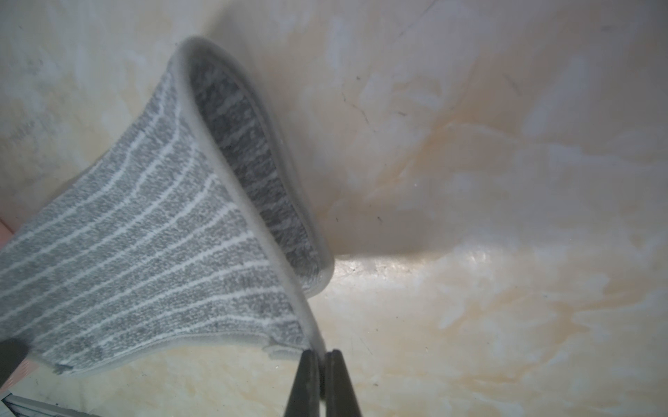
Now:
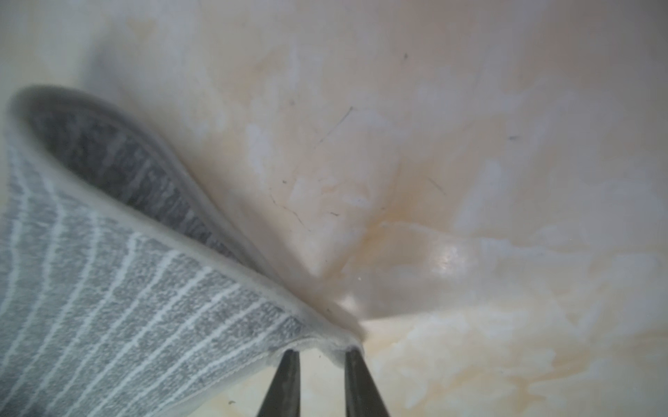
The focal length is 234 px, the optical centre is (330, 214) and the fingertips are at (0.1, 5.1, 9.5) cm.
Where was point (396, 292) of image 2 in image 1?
[450, 200]
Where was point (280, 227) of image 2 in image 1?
[346, 127]
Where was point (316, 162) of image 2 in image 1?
[392, 58]
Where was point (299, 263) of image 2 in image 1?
[358, 166]
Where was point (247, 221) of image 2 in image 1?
[316, 120]
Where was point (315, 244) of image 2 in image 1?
[377, 146]
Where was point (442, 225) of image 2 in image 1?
[510, 127]
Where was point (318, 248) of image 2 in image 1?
[379, 151]
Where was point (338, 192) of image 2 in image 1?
[409, 89]
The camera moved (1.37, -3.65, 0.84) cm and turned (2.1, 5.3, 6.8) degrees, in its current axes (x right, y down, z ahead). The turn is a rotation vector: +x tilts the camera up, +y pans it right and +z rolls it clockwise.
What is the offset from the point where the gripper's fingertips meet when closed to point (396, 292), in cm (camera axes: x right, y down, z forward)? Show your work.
Same point in image 1: (450, 200)
Lens distortion: small
Without the rotation = (450, 200) rotated by (-2.1, -5.3, -6.8) degrees = (422, 197)
Disparity in y = 197 - 292 = -95 px
Pixels from centre = 197 - 214 = -17 px
Depth = (focal length * move down - pixels from centre * move ahead) / disparity = (234 * (-3.65) - (-17) * 0.84) / (-95) = (-854.1 - (-14.28)) / (-95) = -839.82 / (-95) = 8.8 cm
Right of the camera ~ 2.5 cm
Down from the camera ~ 2.7 cm
Offset = (right, down, depth) - fingertips = (2.5, 2.7, 8.8) - (0.1, 5.1, 9.5) = (2.4, -2.4, -0.7) cm
Between the fingers? no
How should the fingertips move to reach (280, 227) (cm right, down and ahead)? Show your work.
Same point in image 1: (346, 127)
Lens distortion: small
Without the rotation = (346, 127) rotated by (-2.1, -5.3, -6.8) degrees = (315, 137)
Disparity in y = 137 - 227 = -90 px
Pixels from centre = 137 - 214 = -77 px
Depth = (focal length * move down - pixels from centre * move ahead) / disparity = (234 * (-3.65) - (-77) * 0.84) / (-90) = (-854.1 - (-64.68)) / (-90) = -789.42 / (-90) = 8.8 cm
Right of the camera = (x - centre x) * depth / focal length = (280 - 330) * 8.8 / 234 = -1.9 cm
Down from the camera = (y - centre y) * depth / focal length = (227 - 214) * 8.8 / 234 = 0.5 cm
Offset = (right, down, depth) - fingertips = (-1.9, 0.5, 8.8) - (0.1, 5.1, 9.5) = (-2.0, -4.6, -0.7) cm
Between the fingers? no
